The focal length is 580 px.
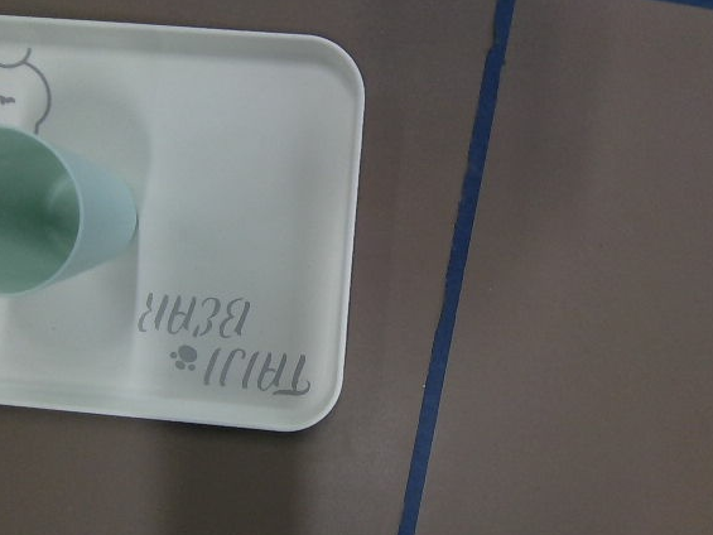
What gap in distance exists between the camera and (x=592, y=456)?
34.0cm

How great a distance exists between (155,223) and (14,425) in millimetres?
152

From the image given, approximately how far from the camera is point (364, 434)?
13.58 inches

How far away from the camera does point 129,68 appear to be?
0.335 meters

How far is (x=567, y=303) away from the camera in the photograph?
13.20 inches

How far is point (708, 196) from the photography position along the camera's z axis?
1.077 ft

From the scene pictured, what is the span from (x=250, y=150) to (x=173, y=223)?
0.203 feet

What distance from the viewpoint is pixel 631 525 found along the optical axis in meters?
0.342

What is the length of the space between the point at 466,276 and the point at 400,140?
0.087m

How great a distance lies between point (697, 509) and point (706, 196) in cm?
18.4

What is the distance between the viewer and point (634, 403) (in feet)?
1.107

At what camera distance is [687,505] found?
34.0cm

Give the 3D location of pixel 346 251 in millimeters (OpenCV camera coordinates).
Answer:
(-6, -9, 335)

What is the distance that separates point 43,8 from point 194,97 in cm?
10.2

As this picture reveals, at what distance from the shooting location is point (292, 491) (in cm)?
34.9

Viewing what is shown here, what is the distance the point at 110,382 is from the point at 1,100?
6.93 inches

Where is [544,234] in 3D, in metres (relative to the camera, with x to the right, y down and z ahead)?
(0.107, -0.019, 0.333)

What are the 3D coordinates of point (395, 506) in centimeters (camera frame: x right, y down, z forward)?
(2.3, 14.3, 34.7)
